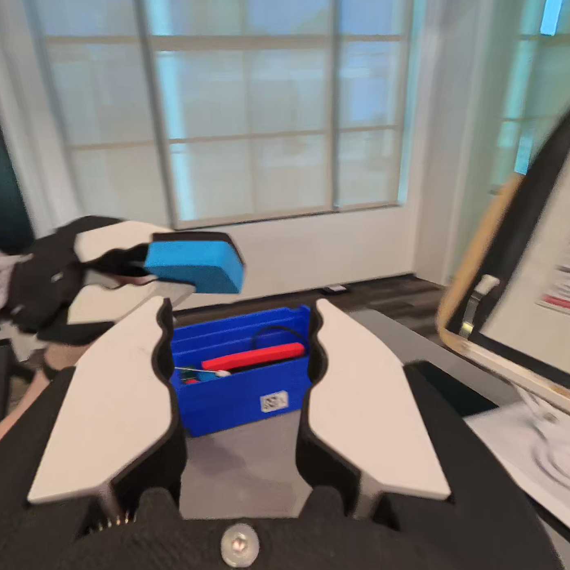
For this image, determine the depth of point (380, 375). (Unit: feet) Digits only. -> 0.3
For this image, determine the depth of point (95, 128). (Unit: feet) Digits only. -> 8.1
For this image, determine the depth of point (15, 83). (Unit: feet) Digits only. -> 7.1
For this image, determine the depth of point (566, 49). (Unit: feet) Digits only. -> 12.5
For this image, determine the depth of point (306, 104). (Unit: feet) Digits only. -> 9.9
